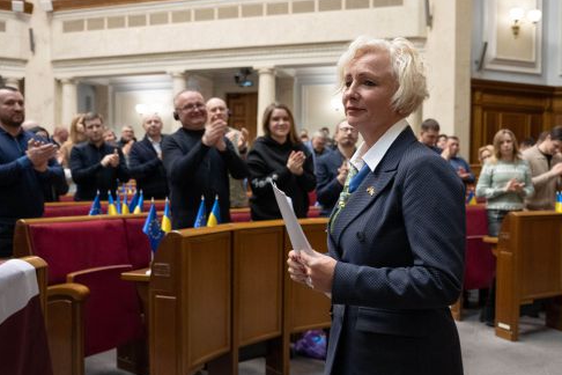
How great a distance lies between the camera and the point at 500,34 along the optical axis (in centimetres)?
1004

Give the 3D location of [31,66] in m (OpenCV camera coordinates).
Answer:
(-5.14, -2.49, 12.59)

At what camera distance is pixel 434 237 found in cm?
109

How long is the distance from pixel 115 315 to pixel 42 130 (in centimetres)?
291

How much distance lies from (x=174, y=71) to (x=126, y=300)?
30.1 ft

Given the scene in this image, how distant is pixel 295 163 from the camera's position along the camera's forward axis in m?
3.29

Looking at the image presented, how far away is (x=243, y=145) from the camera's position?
495 cm

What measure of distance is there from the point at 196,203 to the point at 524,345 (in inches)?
96.1

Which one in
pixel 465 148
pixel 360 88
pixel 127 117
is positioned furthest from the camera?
pixel 127 117

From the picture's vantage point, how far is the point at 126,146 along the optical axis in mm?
7098

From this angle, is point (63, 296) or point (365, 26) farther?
point (365, 26)

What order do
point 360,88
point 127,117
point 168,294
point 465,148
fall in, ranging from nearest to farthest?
point 360,88 < point 168,294 < point 465,148 < point 127,117

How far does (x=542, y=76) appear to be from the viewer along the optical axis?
34.2 ft

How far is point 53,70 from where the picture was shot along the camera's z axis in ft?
41.3

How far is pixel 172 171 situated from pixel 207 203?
274 millimetres

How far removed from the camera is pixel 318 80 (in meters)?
13.6

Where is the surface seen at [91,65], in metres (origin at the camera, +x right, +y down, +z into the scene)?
(-3.84, -2.48, 12.32)

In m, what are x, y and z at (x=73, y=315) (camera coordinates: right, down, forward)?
(-1.00, 0.62, 2.89)

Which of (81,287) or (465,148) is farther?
(465,148)

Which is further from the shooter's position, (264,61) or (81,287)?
(264,61)

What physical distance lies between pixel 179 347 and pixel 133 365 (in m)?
0.97

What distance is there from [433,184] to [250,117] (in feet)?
44.9

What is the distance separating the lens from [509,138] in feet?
14.3
